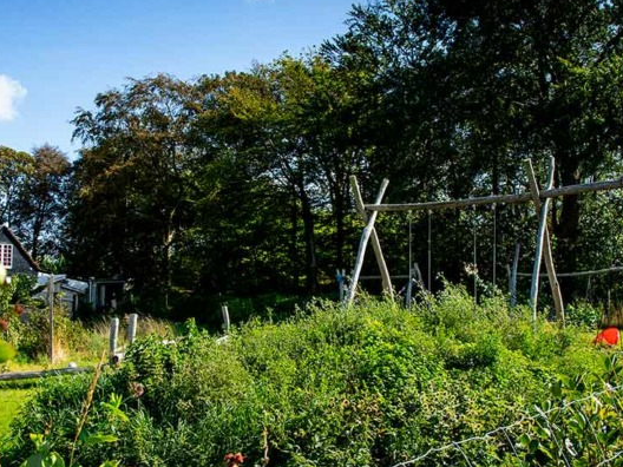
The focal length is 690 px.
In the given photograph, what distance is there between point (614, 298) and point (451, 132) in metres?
6.75

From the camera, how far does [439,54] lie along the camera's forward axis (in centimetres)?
2109

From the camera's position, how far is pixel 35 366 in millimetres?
12371

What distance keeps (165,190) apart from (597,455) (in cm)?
2946

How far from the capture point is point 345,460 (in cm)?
476

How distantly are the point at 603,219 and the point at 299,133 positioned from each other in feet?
36.9

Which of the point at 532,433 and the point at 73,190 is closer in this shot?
the point at 532,433

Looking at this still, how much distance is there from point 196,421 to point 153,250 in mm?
27162

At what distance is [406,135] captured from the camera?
21111 mm

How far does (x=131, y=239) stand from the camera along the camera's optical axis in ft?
106

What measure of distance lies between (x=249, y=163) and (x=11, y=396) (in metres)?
18.1

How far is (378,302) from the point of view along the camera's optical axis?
945 cm

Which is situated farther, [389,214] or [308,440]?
[389,214]

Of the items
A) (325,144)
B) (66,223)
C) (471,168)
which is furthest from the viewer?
(66,223)

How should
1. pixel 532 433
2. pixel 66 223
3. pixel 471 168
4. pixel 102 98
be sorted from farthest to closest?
pixel 66 223
pixel 102 98
pixel 471 168
pixel 532 433

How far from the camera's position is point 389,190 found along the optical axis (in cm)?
2336

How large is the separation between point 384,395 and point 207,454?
1.45 meters

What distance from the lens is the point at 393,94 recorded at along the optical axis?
2171cm

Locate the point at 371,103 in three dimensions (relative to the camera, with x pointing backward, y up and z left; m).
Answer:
(-22.88, 4.27, -1.93)

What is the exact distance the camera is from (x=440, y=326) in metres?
7.58

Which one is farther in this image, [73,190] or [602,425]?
[73,190]

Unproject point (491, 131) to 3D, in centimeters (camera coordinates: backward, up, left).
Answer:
(-2047, 296, -523)

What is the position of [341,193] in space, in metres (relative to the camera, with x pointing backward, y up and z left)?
(-26.65, 1.51, -1.13)
